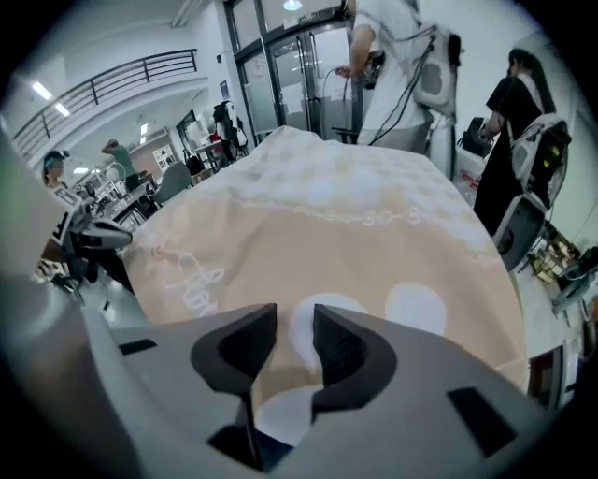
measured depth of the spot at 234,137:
2.406 m.
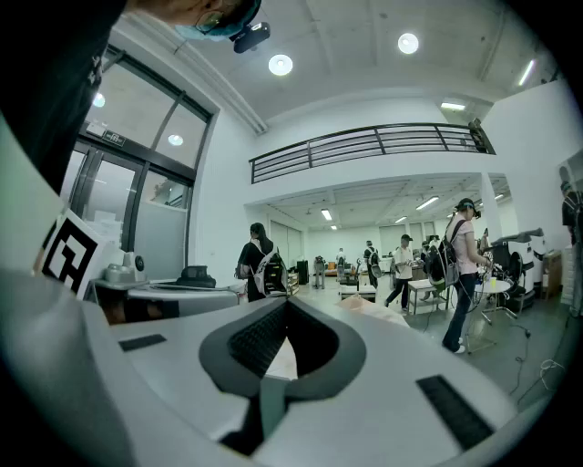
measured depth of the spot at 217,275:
2.260 m.
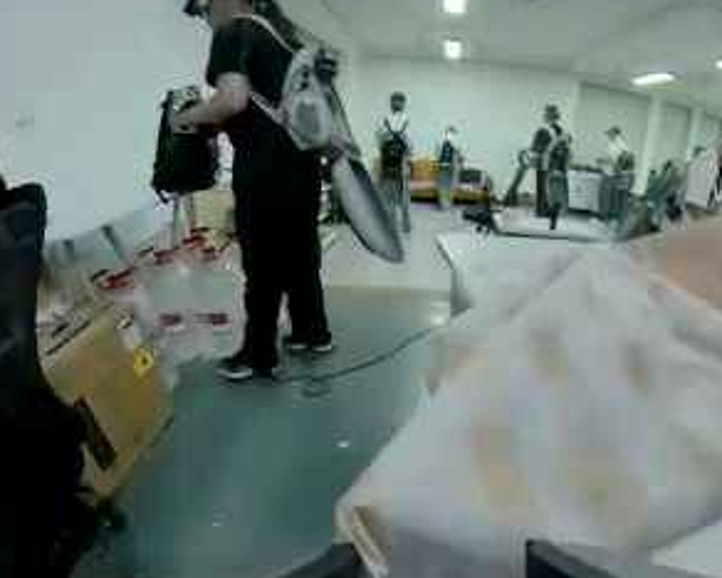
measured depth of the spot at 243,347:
1.679 m.
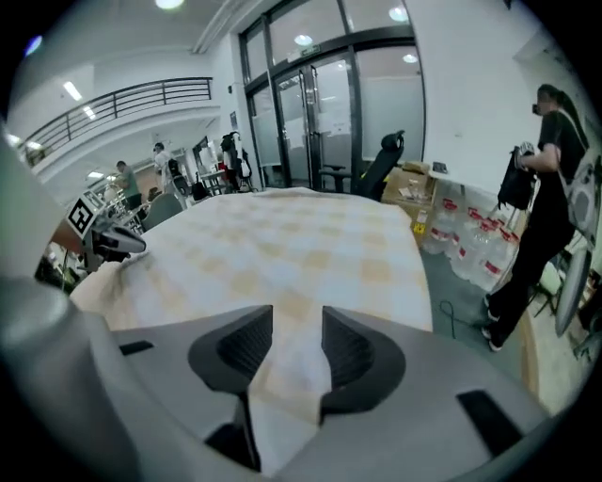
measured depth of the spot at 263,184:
3.389 m.
